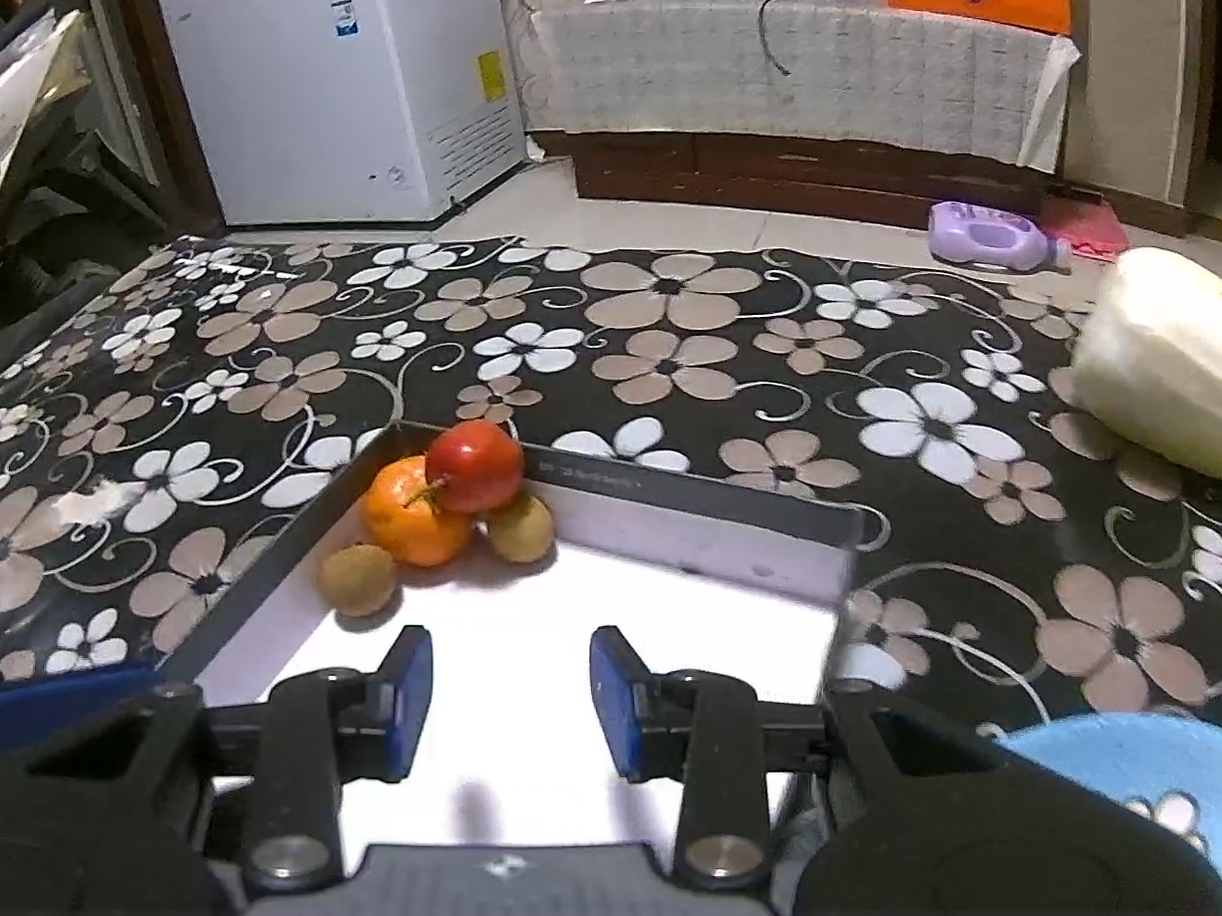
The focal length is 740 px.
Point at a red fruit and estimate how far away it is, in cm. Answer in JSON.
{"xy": [472, 463], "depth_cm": 23.7}
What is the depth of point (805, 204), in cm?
154.2
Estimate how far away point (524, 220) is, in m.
1.79
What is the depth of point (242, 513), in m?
0.32
